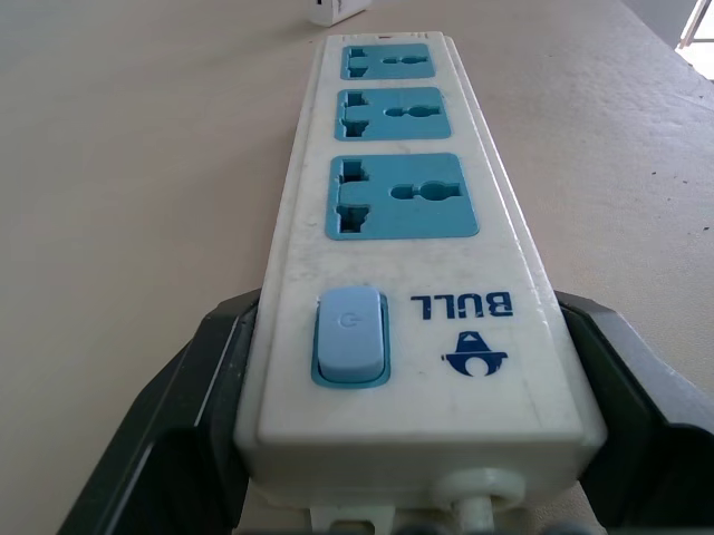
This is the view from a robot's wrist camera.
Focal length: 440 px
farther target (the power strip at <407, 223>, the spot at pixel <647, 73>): The spot at pixel <647, 73>
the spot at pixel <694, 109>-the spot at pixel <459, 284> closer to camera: The spot at pixel <459, 284>
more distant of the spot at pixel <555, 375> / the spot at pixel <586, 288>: The spot at pixel <586, 288>
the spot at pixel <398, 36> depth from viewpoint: 174mm
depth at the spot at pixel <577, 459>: 66mm
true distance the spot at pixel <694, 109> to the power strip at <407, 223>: 193mm
